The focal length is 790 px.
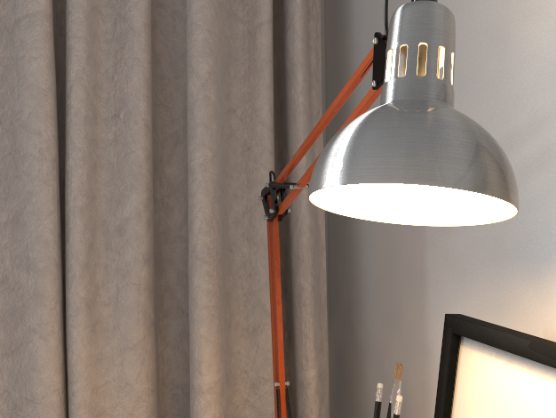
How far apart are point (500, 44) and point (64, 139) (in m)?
0.67

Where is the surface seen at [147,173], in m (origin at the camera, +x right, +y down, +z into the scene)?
(-0.20, -0.05, 1.19)

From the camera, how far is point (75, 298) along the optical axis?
114cm

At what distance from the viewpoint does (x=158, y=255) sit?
1248mm

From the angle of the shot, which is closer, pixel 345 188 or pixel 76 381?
pixel 345 188

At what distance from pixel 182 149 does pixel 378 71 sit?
57 centimetres

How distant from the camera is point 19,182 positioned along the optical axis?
113cm

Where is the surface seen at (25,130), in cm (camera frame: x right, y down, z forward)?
(-37, -11, 112)

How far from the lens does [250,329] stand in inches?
48.6

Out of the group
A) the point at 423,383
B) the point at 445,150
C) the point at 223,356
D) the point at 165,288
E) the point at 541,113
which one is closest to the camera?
the point at 445,150

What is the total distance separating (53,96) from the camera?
3.73ft

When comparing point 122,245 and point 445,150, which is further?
point 122,245

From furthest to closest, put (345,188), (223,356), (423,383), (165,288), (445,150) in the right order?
1. (165,288)
2. (223,356)
3. (423,383)
4. (345,188)
5. (445,150)

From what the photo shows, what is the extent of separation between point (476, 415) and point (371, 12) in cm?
66

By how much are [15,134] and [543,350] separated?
78 centimetres

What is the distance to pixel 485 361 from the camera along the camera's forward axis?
0.79m

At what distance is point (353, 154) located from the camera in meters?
0.60

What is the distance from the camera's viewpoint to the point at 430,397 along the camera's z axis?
3.54ft

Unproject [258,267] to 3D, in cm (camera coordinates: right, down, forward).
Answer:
(-3, 9, 123)

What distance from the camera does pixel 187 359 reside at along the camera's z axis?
1257 mm

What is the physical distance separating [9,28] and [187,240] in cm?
42

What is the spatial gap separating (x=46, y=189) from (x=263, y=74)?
0.38m

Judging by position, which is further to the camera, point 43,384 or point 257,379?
point 257,379
